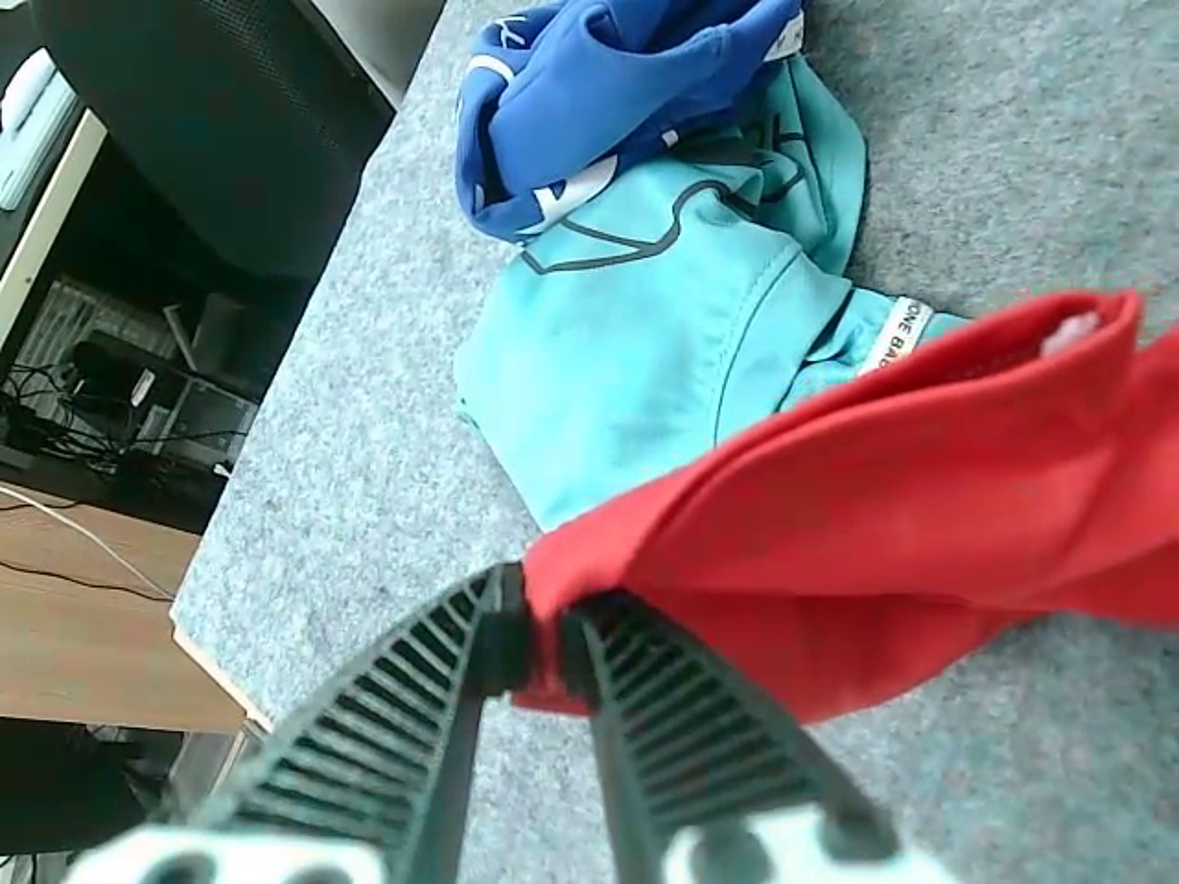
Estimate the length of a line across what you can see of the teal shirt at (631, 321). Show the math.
Real size ≈ 15.7 cm
Endpoints: (463, 413), (863, 197)
Size in pixels = √((863 − 463)² + (413 − 197)²) = 455 px
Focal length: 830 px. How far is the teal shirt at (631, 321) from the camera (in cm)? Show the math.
Distance = focal length × real size ÷ size in pixels = 830 × 15.7 ÷ 455 = 28.6 cm
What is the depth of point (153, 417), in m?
1.397
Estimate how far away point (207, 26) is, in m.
0.533
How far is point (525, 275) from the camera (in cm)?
29.8
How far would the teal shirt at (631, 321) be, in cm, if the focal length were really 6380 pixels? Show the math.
Distance = focal length × real size ÷ size in pixels = 6380 × 15.7 ÷ 455 = 220.1 cm
